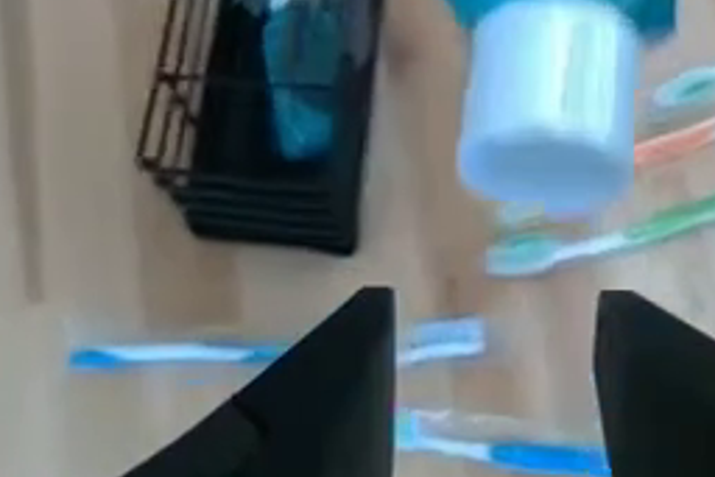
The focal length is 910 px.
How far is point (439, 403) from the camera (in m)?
0.405
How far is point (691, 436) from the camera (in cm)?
7.7
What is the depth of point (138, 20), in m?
0.468
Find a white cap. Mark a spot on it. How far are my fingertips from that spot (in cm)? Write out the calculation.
Where the fingertips would meet: at (498, 325), depth: about 10.9 cm
White cap: at (543, 157), depth: about 10.9 cm
Ahead = object depth - fingertip depth = 10.9 - 10.9 = 0.0 cm
Right of the fingertips: about 0.5 cm
Down from the fingertips: about -2.0 cm
Straight-line distance = sqrt(ahead^2 + right^2 + down^2) = sqrt(0.0^2 + 0.5^2 + (-2.0)^2) = 2.1 cm
